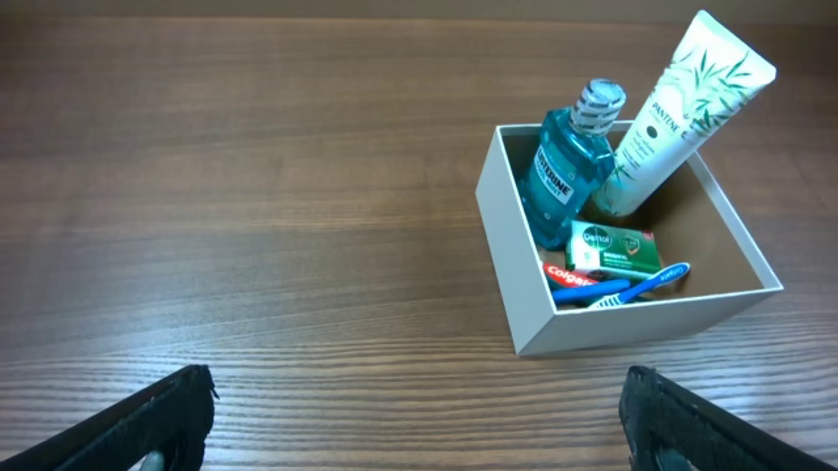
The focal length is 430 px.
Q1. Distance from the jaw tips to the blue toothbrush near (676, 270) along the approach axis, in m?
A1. Approx. 0.271 metres.

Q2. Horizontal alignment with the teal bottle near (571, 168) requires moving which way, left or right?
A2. Right.

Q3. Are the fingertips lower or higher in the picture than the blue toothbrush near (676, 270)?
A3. Lower.

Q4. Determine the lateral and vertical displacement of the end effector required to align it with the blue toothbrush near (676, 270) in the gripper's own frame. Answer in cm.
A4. Right by 24.0 centimetres, down by 13.0 centimetres.

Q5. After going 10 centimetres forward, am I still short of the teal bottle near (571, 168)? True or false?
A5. True.

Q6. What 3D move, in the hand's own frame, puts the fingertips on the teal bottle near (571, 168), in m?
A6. Right by 0.125 metres, down by 0.031 metres, forward by 0.268 metres.

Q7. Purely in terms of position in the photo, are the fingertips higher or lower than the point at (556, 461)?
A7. Higher.

